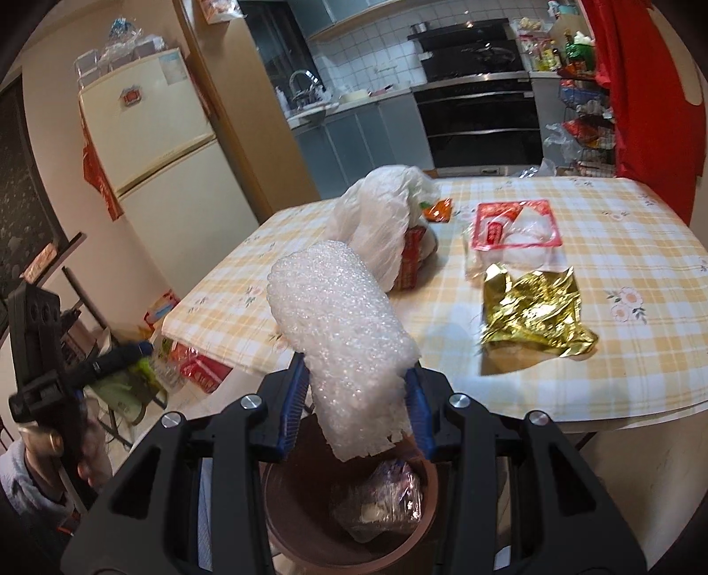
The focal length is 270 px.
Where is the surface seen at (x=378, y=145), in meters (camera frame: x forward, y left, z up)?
(1.910, -0.183, 1.063)

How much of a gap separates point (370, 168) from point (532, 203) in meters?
1.670

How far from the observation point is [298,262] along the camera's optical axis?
147mm

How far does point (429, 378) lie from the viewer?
0.093 metres

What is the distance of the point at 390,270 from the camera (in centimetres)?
32.6

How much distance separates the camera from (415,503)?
35.0cm

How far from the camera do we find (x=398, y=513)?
35.1cm

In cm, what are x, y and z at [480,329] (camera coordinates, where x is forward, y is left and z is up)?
(27.9, -14.1, -5.1)

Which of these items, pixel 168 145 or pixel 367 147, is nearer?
pixel 168 145

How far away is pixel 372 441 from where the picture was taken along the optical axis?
10.2 centimetres

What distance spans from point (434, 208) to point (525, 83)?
1.653 m

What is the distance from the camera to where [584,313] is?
229 mm

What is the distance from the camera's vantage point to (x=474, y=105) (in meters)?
1.494

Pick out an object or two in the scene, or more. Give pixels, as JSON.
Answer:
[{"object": "brown bin", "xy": [283, 522]}]

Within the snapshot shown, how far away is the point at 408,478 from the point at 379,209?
1.489 ft

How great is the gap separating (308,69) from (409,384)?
10.053 ft

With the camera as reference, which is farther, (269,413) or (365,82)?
(365,82)

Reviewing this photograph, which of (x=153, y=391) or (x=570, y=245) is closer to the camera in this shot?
(x=570, y=245)
